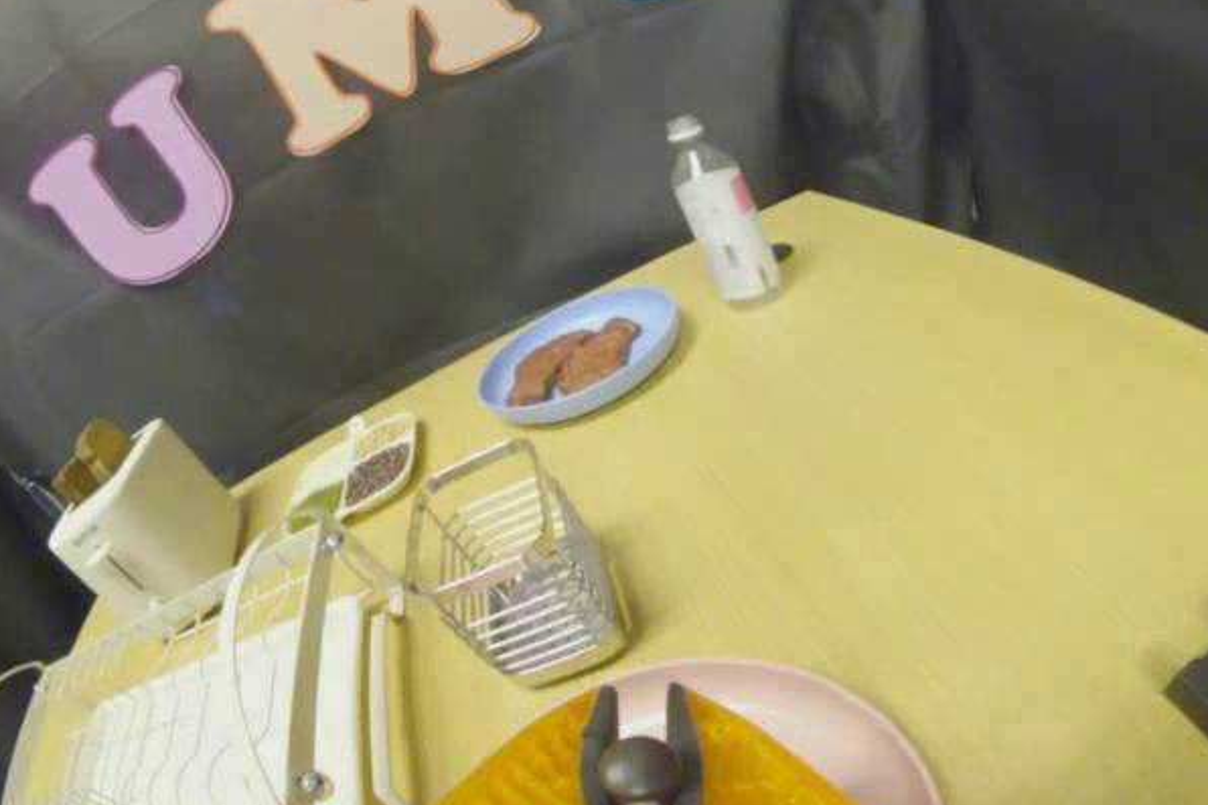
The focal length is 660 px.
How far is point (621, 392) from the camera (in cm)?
55.7
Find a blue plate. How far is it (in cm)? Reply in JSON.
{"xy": [645, 307], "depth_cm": 67.0}
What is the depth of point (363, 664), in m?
0.393
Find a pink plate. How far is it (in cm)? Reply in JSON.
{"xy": [789, 702], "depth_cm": 26.9}
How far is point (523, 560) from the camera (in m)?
0.317
